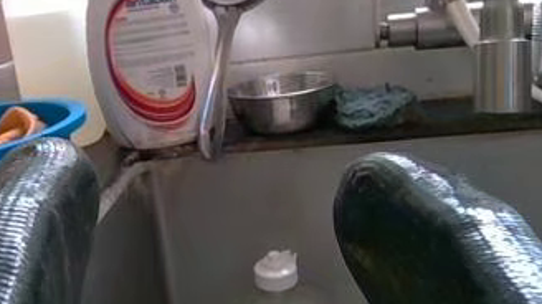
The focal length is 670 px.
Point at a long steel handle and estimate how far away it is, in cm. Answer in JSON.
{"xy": [212, 121], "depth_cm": 49.9}
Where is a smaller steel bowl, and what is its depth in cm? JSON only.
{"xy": [281, 101], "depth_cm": 48.3}
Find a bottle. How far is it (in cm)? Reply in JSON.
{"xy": [43, 2], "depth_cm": 51.4}
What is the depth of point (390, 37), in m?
0.47
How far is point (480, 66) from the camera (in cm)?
28.8
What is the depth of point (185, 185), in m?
0.51
